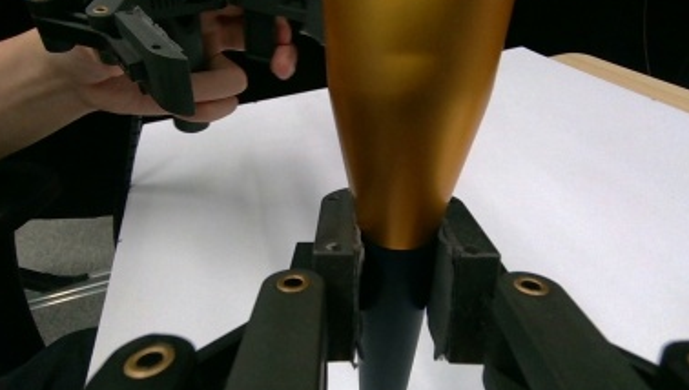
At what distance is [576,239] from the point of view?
250 millimetres

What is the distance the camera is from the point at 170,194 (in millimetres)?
337

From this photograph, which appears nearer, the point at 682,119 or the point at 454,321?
the point at 454,321

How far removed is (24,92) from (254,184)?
0.540 feet

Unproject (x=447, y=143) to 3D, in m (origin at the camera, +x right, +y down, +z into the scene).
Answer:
(0.016, -0.008, 0.062)

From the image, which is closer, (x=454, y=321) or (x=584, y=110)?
(x=454, y=321)

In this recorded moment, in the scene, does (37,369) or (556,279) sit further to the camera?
(37,369)

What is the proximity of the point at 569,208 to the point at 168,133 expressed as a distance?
387 millimetres

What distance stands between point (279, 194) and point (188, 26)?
0.14 metres

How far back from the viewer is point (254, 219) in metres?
0.30

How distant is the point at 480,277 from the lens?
0.07 m

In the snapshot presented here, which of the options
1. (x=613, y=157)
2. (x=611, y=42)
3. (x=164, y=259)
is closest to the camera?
(x=164, y=259)

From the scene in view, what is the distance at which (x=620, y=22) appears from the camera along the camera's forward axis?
1.11 metres

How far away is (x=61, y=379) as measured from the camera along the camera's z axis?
1.019 feet

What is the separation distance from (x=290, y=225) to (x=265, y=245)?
25 mm

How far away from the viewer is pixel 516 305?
6.2cm

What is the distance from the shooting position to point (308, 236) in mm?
278

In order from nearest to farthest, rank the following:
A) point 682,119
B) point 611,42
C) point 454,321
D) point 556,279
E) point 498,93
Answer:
point 454,321 → point 556,279 → point 682,119 → point 498,93 → point 611,42

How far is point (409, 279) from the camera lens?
3.14 inches

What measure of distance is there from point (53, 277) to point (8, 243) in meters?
0.90

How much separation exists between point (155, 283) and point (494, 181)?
0.830ft

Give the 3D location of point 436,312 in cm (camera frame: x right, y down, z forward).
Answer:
(1.9, 2.4, 8.1)

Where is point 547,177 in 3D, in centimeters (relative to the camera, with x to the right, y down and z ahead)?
(15.7, -1.3, 30.4)
